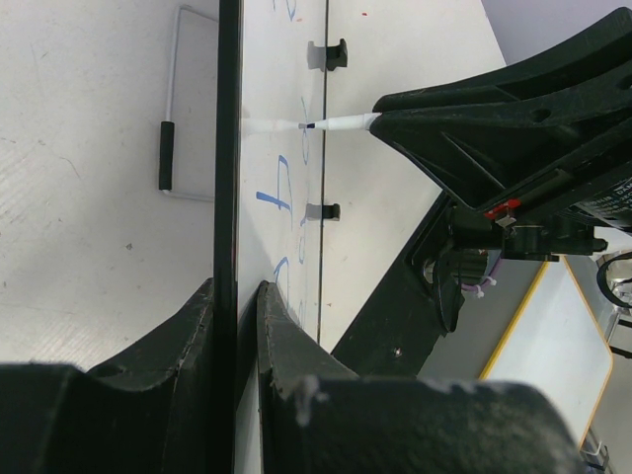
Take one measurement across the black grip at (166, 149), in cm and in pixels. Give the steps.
Real span: about 5.3 cm
Opposite edges: (165, 190), (167, 122)
Span in the image = sqrt((167 - 165)^2 + (190 - 122)^2) = 68 px
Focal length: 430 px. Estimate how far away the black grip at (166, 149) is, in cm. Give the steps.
Distance from the camera = focal length * real span / span in the image = 430 * 5.3 / 68 = 33.5 cm
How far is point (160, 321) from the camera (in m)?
0.33
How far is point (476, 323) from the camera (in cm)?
58.5
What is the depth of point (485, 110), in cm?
21.1
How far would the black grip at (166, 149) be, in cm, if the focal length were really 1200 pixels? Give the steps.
Distance from the camera = focal length * real span / span in the image = 1200 * 5.3 / 68 = 93.5 cm
